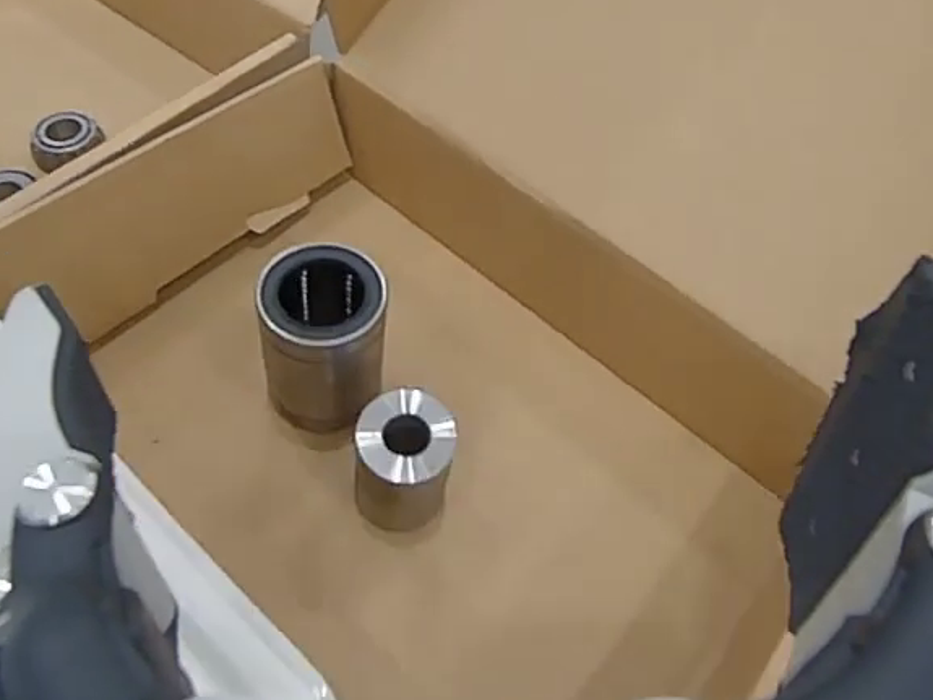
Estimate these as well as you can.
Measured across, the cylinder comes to 4.5 cm.
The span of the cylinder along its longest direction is 8.1 cm.
